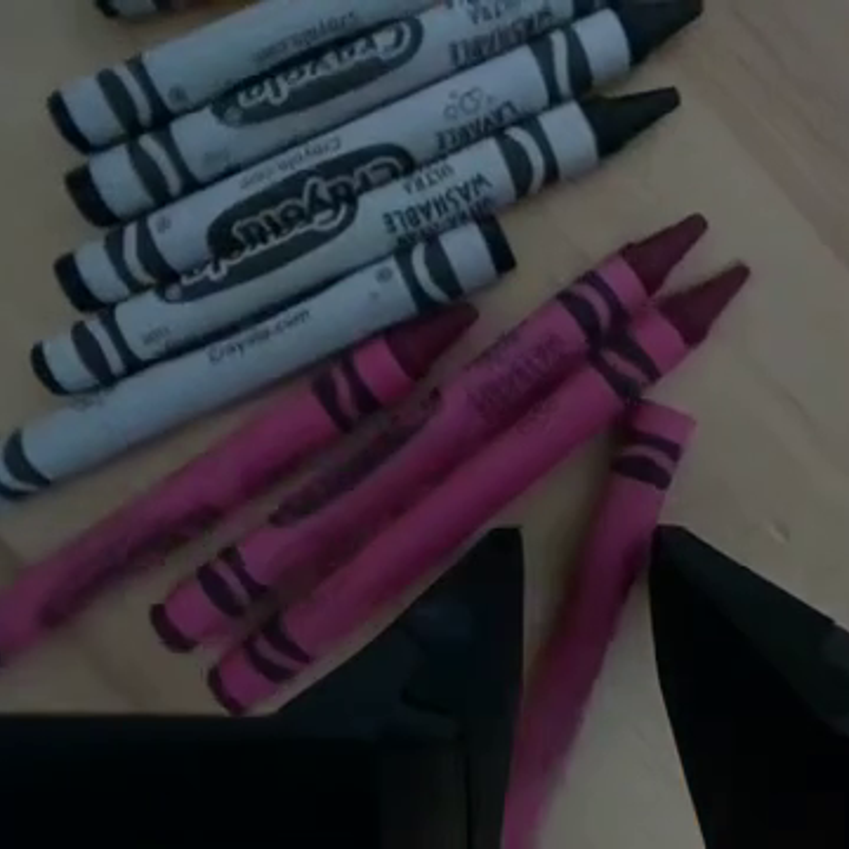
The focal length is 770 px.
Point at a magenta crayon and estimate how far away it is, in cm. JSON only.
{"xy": [303, 633], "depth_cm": 10.0}
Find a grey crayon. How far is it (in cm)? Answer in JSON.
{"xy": [449, 267], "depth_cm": 9.6}
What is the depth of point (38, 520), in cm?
10.4
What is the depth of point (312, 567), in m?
0.10
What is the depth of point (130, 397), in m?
0.10
